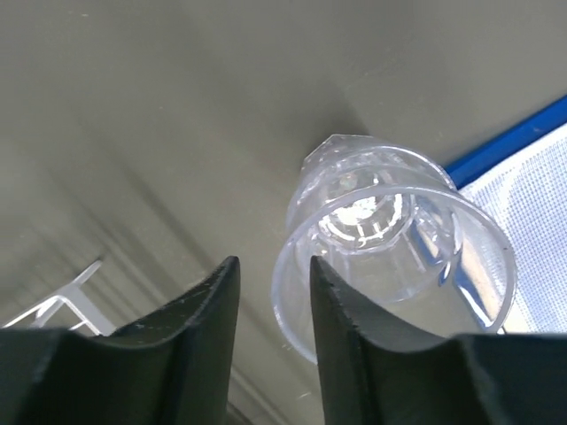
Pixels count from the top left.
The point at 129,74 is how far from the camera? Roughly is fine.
about 223 mm
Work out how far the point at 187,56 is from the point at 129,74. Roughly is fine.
about 40 mm
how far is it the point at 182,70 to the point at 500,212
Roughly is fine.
about 234 mm
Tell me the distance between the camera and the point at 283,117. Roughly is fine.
about 231 mm
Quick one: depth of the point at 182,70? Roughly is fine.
about 221 mm
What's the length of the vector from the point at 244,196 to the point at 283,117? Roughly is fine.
about 62 mm
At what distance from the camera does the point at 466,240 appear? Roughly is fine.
about 243 mm
